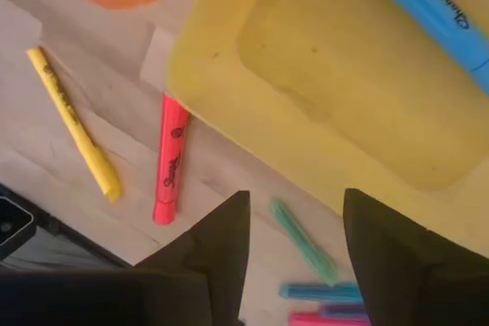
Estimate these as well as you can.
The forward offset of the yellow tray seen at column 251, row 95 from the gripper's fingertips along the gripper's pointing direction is 121 mm.
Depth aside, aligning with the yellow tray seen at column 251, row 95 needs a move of 23 mm to the left and 11 mm up.
